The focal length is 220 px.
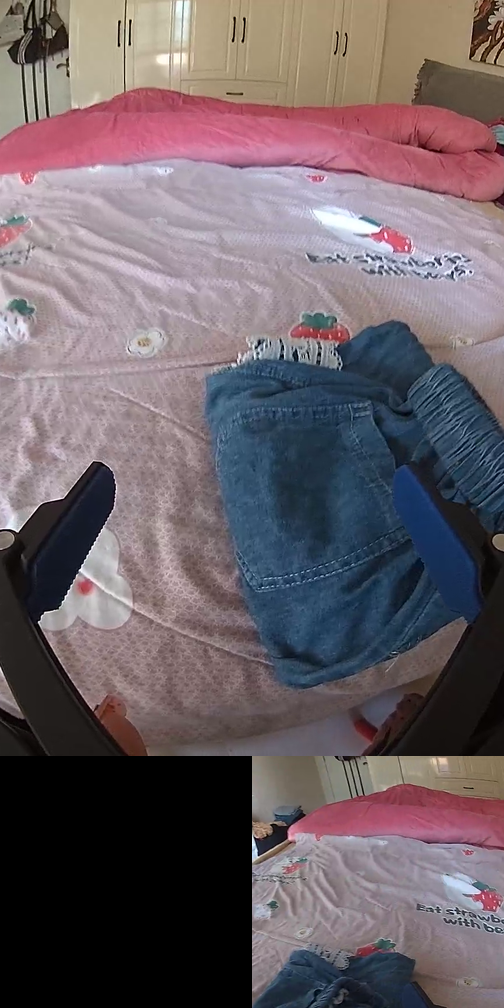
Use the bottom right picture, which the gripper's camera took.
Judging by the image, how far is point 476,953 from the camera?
0.311 metres

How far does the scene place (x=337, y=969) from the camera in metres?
0.259

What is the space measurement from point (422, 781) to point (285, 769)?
5.702 feet

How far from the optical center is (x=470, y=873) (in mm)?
532

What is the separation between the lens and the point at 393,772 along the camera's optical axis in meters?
2.569

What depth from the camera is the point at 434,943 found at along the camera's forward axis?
1.127ft

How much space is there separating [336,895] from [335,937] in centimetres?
14.6

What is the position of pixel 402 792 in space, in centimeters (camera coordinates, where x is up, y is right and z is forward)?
(61.1, 19.5, 144.9)

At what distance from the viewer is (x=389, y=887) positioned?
0.516 m

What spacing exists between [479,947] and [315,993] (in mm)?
258

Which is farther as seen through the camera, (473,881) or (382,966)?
(473,881)

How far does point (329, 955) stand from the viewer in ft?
0.922

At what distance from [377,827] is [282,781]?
2.309 m

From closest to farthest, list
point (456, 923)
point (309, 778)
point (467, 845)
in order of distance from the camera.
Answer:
point (456, 923)
point (467, 845)
point (309, 778)

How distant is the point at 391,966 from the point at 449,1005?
0.300ft

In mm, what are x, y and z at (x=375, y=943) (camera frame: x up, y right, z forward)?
(-100, -2, 357)

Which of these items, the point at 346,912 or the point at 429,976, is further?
the point at 346,912

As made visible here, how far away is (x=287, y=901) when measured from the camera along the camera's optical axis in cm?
50.1

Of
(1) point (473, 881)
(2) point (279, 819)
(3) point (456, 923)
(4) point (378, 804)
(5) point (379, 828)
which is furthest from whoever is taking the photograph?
(2) point (279, 819)

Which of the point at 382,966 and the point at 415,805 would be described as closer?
the point at 382,966

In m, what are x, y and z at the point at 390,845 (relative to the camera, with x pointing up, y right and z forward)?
(0.126, 0.046, 0.752)

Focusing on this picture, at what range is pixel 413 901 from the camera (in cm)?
45.8

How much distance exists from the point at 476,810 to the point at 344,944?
1.133 m
